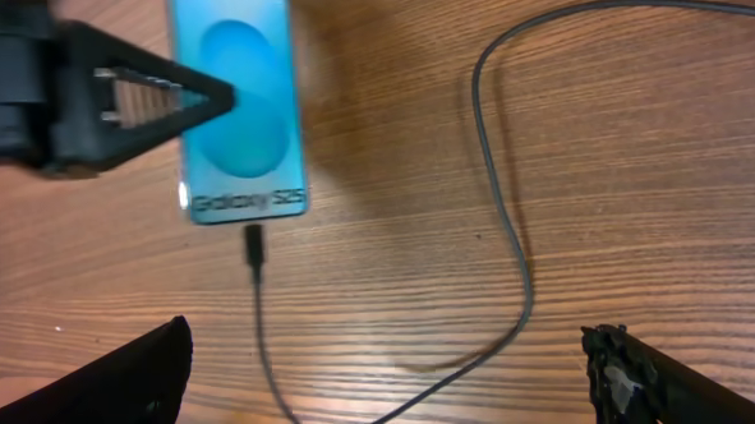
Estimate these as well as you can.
Prompt: Does the phone lie closer than 8 cm to the tips of the claw?
Response: no

